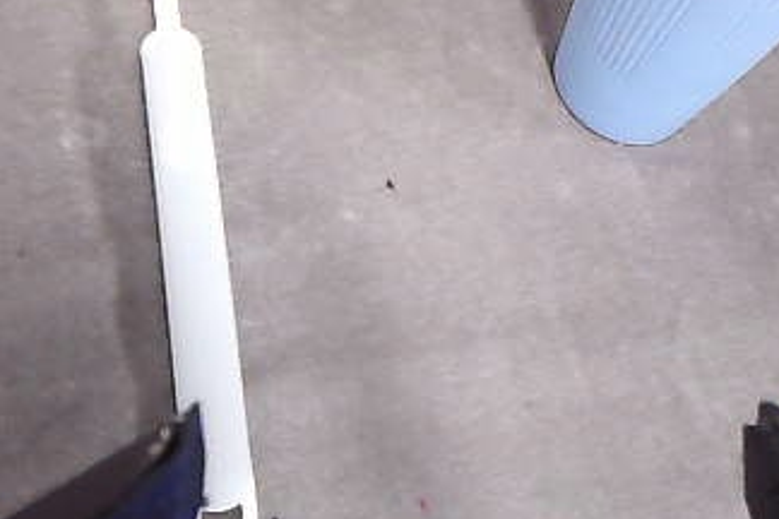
- fingertip plane to the brush handle: 18.4 cm
- lateral correction for the brush handle: left
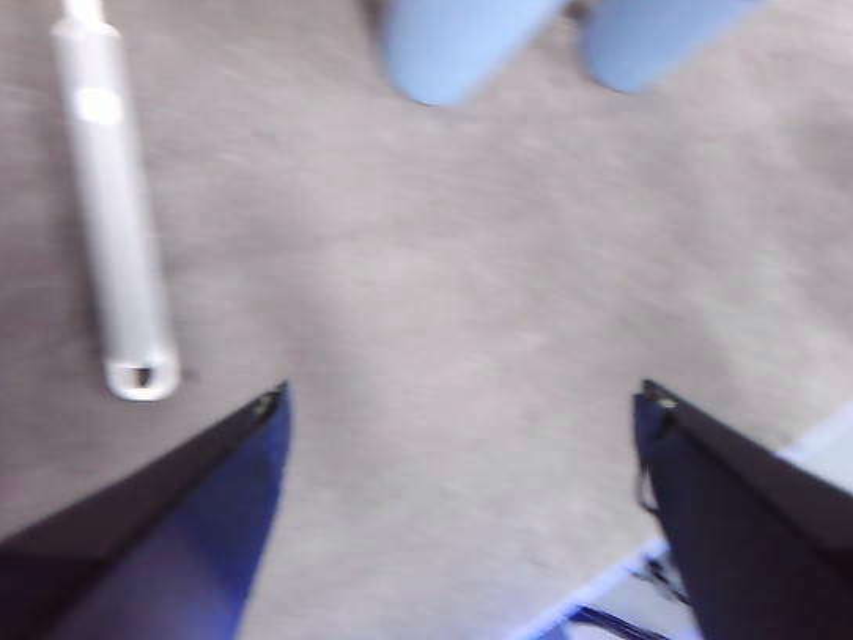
- fingertip plane to the grey handle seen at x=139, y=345: 13.5 cm
- lateral correction for the grey handle: left
